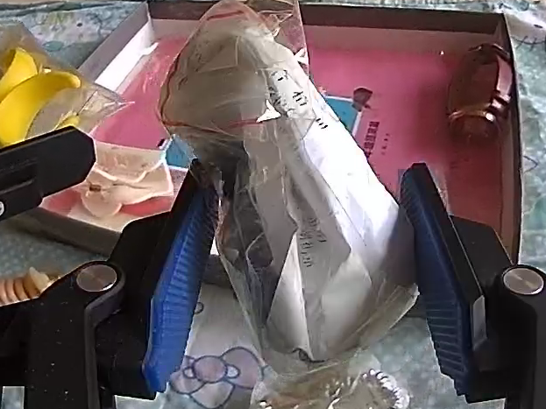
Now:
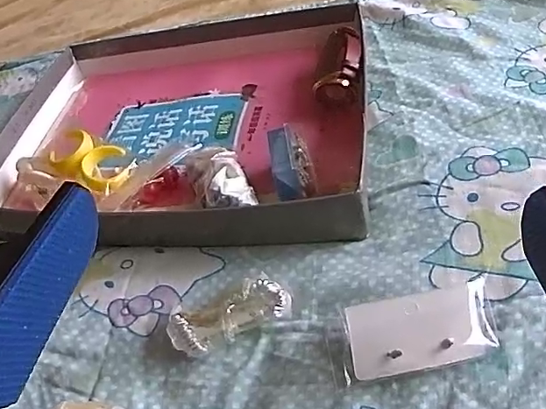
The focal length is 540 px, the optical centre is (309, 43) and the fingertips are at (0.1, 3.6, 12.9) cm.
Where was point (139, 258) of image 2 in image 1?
[214, 304]
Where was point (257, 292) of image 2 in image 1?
[366, 385]
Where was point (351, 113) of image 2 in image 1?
[487, 153]
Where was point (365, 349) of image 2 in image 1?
out of view
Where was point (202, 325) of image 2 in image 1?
out of view
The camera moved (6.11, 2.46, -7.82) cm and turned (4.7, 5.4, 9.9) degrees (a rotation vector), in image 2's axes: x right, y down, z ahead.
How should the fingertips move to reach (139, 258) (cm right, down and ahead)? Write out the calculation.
Match in image 1: (214, 304)
Lens distortion: large, but it has little effect on this depth
With the camera's turn undone = (214, 304) rotated by (-4.7, -5.4, -9.9) degrees = (209, 384)
Shift in y = 384 − 258 = 126 px
Pixels from centre = 384 − 43 = 341 px
Depth = (focal length × move down − pixels from centre × move ahead) ÷ shift = (540 × 2.46 − 341 × (-7.82)) ÷ 126 = (1328.4 − (-2666.62)) ÷ 126 = 3995.02 ÷ 126 = 31.7 cm
Right of the camera ≈ -11.0 cm
Down from the camera ≈ 14.0 cm
Offset = (right, down, depth) − fingertips = (-11.0, 14.0, 31.7) − (0.1, 3.6, 12.9) = (-11.1, 10.4, 18.8) cm
If I closed now, would that point be between the fingertips? no
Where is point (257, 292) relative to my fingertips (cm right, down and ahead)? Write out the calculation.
Match in image 1: (366, 385)
Lens distortion: too large to triangulate
Depth ≈ 26.5 cm
Right of the camera ≈ -2.8 cm
Down from the camera ≈ 13.3 cm
Offset = (right, down, depth) − fingertips = (-2.8, 13.3, 26.5) − (0.1, 3.6, 12.9) = (-2.9, 9.7, 13.6) cm
If I closed now, would that point be between the fingertips? no
